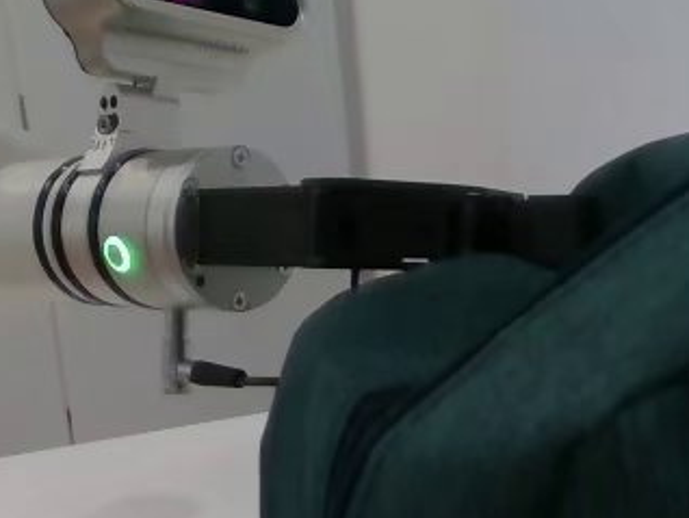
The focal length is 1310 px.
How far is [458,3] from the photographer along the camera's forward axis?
3.758ft

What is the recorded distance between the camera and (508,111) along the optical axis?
42.19 inches

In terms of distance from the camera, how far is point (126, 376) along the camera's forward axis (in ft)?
4.80

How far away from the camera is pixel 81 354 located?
145.0 cm

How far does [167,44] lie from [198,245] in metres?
0.09

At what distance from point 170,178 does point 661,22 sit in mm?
488

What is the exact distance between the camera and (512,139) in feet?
3.51

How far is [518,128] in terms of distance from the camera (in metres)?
1.05

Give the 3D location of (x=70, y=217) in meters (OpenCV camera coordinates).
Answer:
(-0.098, -0.015, 0.475)

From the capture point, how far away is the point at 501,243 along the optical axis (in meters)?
0.37

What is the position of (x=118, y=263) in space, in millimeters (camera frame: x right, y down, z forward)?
(-79, 2, 459)

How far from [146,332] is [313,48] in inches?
14.26

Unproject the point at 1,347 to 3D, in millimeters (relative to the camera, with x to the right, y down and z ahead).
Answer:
(-371, 97, 1435)

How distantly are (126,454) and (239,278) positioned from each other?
1.351ft

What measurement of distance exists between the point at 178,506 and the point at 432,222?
1.318ft

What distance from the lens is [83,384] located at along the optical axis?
145.8 cm

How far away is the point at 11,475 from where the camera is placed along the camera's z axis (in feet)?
2.63
